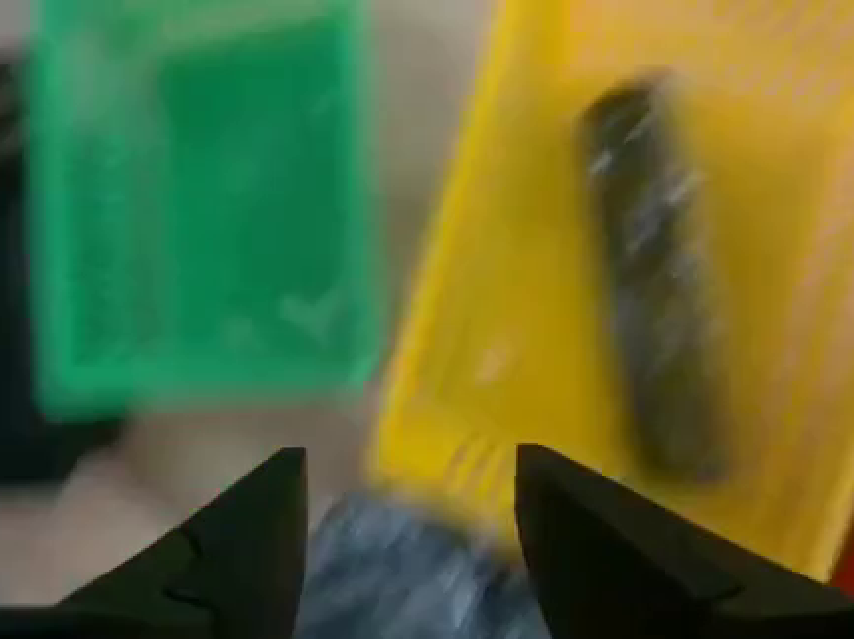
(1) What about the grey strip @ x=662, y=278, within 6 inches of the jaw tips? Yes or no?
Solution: yes
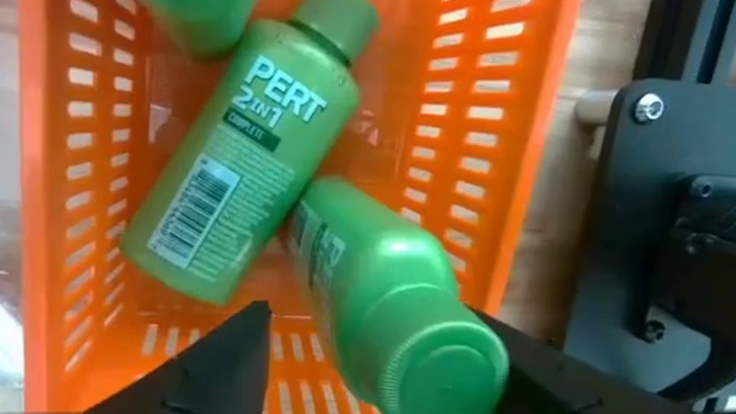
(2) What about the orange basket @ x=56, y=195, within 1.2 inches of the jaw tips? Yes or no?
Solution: no
